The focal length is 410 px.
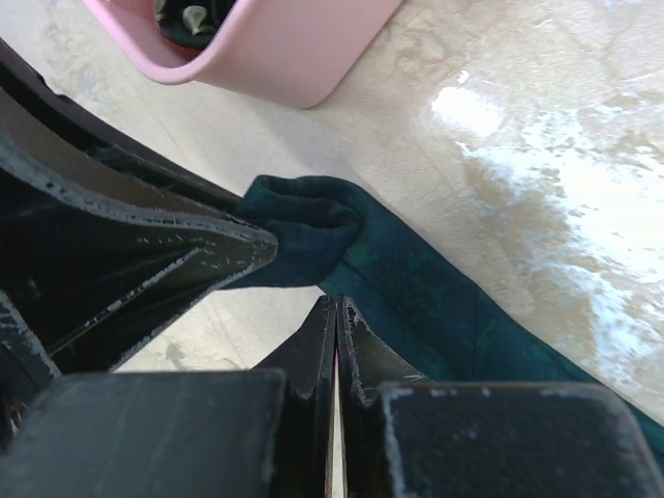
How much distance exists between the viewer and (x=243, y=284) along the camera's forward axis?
0.524 ft

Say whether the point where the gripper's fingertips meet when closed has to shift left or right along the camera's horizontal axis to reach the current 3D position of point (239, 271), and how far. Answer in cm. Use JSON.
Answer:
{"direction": "left", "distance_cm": 3.5}

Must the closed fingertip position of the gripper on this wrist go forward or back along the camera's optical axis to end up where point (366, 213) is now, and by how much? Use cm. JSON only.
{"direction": "forward", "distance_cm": 3.9}

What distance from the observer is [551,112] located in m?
0.16

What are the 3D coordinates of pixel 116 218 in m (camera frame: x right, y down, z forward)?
(-0.052, -0.009, 0.093)

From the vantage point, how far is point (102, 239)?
0.333ft

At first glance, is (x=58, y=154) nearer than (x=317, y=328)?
Yes

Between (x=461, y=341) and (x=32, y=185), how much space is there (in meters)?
0.16

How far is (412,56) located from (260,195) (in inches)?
3.82

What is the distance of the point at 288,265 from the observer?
0.556 feet

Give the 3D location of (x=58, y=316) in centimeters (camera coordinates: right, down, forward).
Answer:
(-7.1, 1.5, 10.1)

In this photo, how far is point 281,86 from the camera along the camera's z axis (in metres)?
0.17

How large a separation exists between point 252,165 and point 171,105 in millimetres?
74

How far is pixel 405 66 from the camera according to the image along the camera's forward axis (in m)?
0.18

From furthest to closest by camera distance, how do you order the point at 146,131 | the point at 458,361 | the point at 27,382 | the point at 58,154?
the point at 146,131 → the point at 458,361 → the point at 27,382 → the point at 58,154

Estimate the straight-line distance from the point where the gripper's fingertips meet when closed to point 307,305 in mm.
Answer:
69

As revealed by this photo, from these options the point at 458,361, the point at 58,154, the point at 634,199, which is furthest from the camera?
the point at 458,361

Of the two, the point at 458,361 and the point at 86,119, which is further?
the point at 458,361

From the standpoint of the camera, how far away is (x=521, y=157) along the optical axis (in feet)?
0.54

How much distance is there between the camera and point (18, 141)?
0.07 meters

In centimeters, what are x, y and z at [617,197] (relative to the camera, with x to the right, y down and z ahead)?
(10.4, -2.2, 15.1)

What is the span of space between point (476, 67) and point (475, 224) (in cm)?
6.5

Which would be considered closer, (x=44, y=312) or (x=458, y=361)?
(x=44, y=312)

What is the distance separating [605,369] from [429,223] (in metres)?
0.09

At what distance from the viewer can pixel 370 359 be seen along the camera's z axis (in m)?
0.09

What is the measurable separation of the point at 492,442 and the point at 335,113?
0.19 m

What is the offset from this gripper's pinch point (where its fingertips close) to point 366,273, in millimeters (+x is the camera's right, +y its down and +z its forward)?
(14, -9, 42)
